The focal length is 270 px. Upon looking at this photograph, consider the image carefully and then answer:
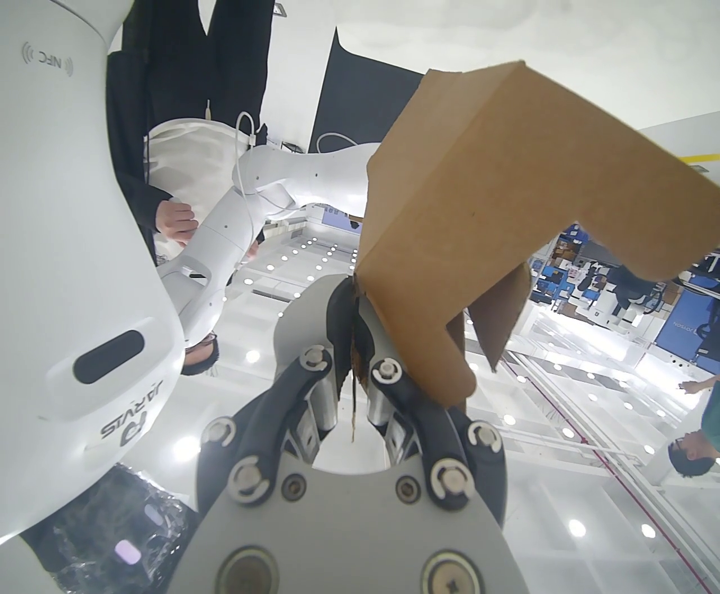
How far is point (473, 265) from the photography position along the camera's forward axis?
81 millimetres

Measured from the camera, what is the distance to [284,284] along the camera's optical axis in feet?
30.361

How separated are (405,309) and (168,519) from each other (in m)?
0.490

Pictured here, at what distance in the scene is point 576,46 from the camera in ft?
1.064

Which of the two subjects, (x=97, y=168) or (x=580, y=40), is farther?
(x=580, y=40)

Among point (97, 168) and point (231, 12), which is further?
point (231, 12)

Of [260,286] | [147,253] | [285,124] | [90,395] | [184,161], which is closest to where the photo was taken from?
[90,395]

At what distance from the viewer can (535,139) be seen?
0.220ft

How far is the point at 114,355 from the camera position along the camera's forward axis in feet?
0.741

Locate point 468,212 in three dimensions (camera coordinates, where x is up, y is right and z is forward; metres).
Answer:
(0.026, 0.035, 0.080)

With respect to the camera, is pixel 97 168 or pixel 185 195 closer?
pixel 97 168

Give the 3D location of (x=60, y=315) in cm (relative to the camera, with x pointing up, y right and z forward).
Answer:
(-1.2, -22.1, 19.0)

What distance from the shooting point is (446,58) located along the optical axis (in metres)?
0.455

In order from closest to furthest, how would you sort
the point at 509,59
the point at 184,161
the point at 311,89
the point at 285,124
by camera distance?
the point at 509,59 < the point at 184,161 < the point at 311,89 < the point at 285,124

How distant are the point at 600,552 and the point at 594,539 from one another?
22.9 cm

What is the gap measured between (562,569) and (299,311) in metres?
7.148

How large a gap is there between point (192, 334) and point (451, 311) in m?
0.495

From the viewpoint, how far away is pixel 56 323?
0.612 feet

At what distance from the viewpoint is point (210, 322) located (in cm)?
50.6

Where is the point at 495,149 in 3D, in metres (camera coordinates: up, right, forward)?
(0.042, 0.040, 0.073)

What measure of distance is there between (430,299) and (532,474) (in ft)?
25.085

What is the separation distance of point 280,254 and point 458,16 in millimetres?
9747

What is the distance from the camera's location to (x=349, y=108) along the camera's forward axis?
101.3cm
